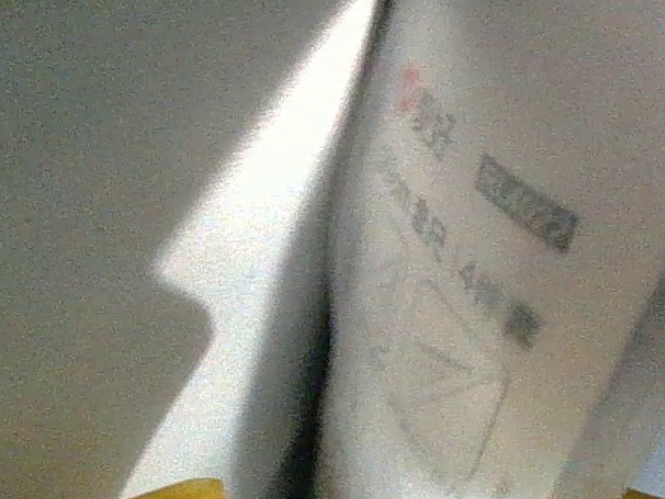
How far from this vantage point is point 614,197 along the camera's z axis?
0.203 ft

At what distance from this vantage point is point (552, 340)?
0.067 m

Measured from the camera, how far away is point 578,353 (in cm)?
6.5

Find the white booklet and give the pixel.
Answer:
(488, 266)

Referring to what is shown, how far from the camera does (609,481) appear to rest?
68 mm
